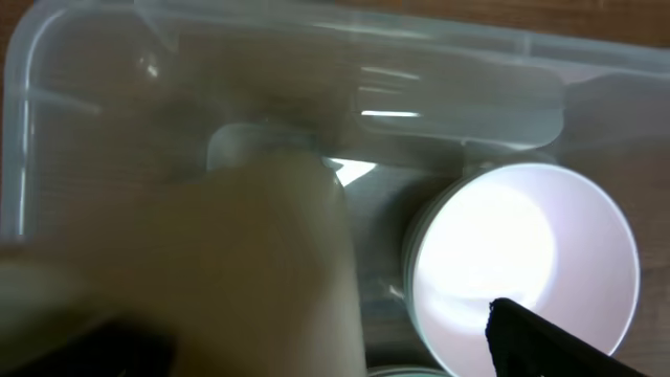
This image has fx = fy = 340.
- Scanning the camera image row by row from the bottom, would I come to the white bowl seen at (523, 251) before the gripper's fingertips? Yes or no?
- No.
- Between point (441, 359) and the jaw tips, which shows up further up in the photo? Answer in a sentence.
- In the photo, the jaw tips appear further up.
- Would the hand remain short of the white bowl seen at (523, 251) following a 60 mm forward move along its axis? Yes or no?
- yes
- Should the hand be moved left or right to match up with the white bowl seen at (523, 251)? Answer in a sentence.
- That's right.
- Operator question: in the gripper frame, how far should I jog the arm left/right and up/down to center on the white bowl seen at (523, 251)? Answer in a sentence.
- It's 106 mm to the right and 43 mm down in the gripper's frame.
